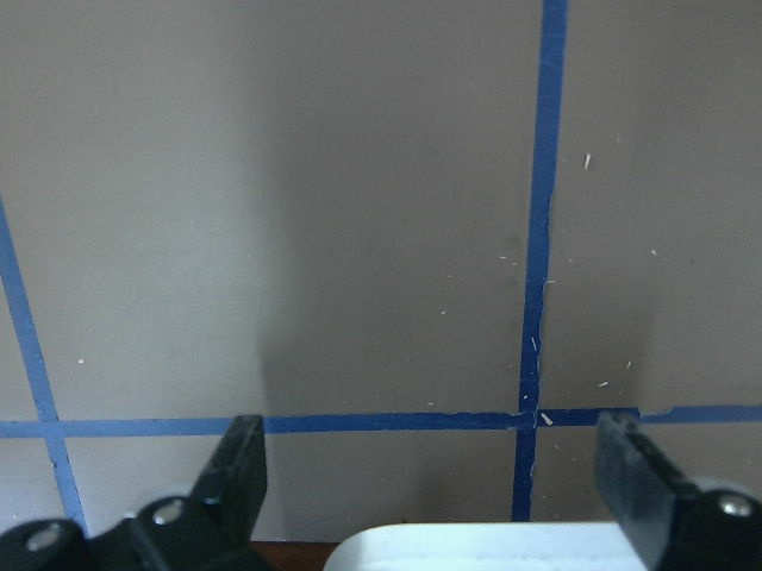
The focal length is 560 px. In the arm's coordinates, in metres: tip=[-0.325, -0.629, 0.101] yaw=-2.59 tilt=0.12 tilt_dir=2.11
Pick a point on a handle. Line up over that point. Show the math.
Handle: pixel (476, 551)
Where the gripper would land: (420, 299)
Offset right in the image ≈ 0.009 m
Offset up in the image ≈ -0.010 m
Image right, in the arm's axes = (cos(yaw), sin(yaw)) = (cos(-2.59), sin(-2.59)) = (-0.852, -0.524)
Image up, in the arm's axes = (-sin(yaw), cos(yaw)) = (0.524, -0.852)
Move = offset right · image right + offset up · image up = 0.009 · (-0.852, -0.524) + (-0.010) · (0.524, -0.852) = (-0.013, 0.004) m
Goal = tip + move = (-0.325, -0.629) + (-0.013, 0.004) = (-0.338, -0.625) m
Length of the move = √((-0.013)² + 0.004²) = 0.014 m
Lined up already (within 0.02 m)? 0.014 < 0.02, so yes
